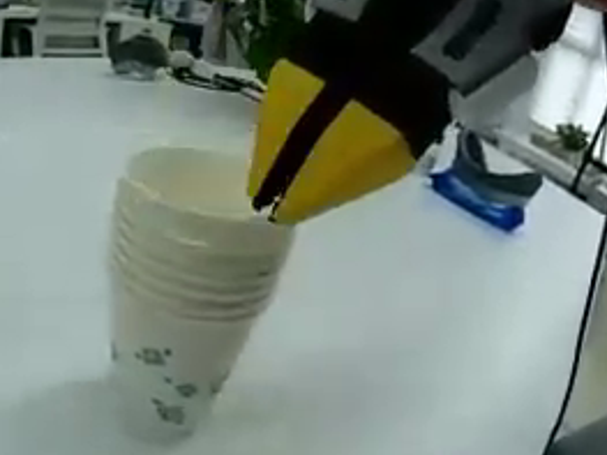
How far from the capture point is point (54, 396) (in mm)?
211

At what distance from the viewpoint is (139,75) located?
3.218ft

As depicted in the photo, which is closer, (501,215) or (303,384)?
(303,384)

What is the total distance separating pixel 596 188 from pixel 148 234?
3413 mm

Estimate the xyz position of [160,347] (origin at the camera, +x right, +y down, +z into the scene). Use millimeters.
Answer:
(-57, 48, 186)

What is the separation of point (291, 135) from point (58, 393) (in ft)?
0.567

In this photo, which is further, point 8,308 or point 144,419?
point 8,308

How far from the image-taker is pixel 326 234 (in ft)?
1.663

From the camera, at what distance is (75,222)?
1.208 feet

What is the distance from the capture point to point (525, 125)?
4.523 m

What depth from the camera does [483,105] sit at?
0.140 metres

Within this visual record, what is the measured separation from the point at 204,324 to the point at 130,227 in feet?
0.154

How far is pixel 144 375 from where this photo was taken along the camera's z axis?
19.4cm

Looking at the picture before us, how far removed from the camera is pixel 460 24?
5.45 inches

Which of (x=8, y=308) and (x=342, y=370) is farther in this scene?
(x=342, y=370)

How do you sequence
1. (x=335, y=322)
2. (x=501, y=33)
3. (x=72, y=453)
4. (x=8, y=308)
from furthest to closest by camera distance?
(x=335, y=322), (x=8, y=308), (x=72, y=453), (x=501, y=33)

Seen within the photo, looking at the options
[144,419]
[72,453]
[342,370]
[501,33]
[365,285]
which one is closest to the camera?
[501,33]

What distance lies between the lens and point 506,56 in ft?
0.436

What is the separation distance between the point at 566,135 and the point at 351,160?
455.2 cm

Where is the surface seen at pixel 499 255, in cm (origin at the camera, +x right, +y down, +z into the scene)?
(28.5, 3.0, 66.4)

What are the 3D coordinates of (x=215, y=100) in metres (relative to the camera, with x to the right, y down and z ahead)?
(-0.168, -0.261, 0.963)

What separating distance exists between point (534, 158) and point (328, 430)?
372.6 centimetres

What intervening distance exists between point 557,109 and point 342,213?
5297 mm
